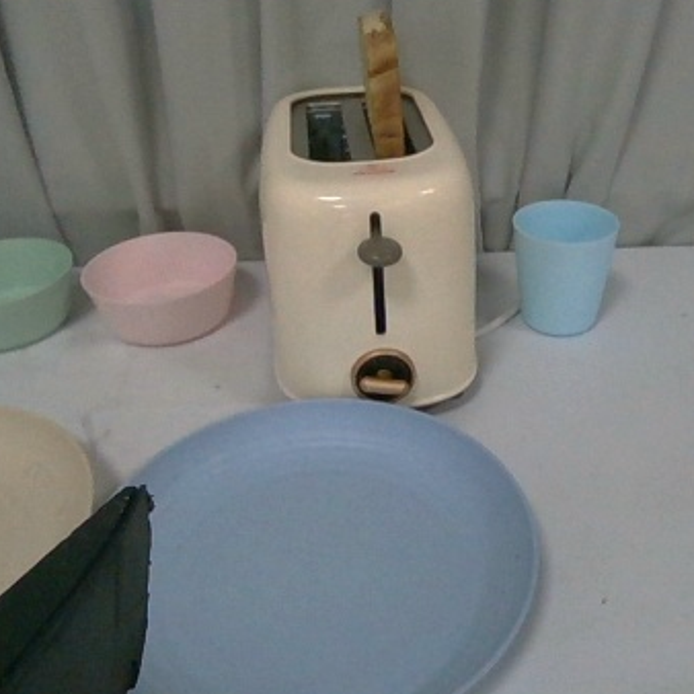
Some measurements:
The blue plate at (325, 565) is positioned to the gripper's left.
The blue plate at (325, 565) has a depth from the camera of 427 millimeters.
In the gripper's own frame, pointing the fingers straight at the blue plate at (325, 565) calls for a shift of 40 millimeters to the left and 261 millimeters down.
